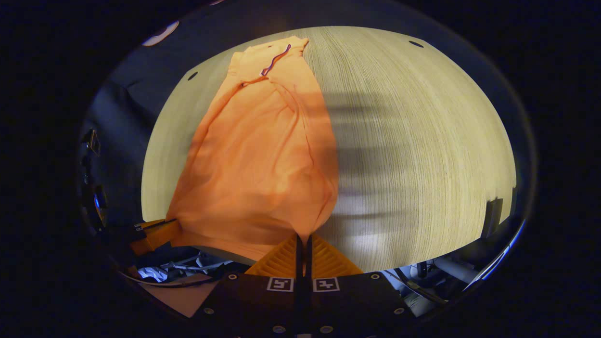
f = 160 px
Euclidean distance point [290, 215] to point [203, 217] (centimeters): 14.7
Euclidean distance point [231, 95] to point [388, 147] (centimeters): 28.4
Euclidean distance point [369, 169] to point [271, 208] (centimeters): 13.2
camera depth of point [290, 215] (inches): 6.6
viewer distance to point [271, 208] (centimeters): 17.9
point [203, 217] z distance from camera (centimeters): 19.8
